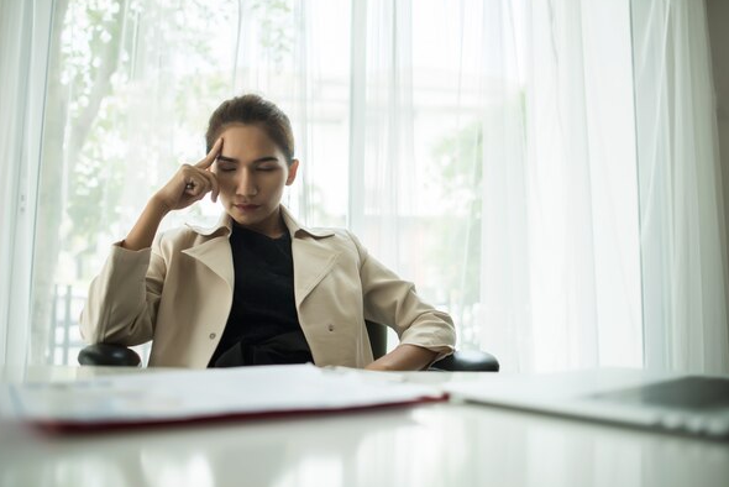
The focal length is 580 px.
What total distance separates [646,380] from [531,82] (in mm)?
2190

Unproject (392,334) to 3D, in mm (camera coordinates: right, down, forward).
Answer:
(106, 346, 2207)

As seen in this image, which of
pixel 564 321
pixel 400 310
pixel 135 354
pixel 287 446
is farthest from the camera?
pixel 564 321

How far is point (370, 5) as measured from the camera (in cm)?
242

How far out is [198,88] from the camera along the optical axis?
2.21 m

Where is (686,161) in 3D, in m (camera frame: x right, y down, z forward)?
(1.48, -0.38, 2.69)

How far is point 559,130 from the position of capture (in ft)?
8.52

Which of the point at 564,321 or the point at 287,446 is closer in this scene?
the point at 287,446

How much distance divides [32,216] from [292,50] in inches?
45.5

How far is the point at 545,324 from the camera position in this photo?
2503 millimetres

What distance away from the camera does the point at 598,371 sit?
28.7 inches

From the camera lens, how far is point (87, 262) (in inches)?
83.7

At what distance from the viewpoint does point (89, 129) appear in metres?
2.16

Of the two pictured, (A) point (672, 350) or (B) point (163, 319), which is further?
(A) point (672, 350)

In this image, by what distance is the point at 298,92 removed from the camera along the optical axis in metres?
2.26

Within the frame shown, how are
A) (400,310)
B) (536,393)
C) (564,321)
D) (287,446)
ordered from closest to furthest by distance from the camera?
(287,446) < (536,393) < (400,310) < (564,321)

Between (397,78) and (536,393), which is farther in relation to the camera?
(397,78)

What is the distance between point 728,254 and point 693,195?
400mm

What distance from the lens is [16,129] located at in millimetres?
2081

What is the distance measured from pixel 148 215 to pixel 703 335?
2434 mm

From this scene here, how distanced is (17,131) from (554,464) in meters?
2.27

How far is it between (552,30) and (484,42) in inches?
13.1

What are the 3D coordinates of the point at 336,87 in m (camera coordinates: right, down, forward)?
(-0.12, -0.65, 2.39)
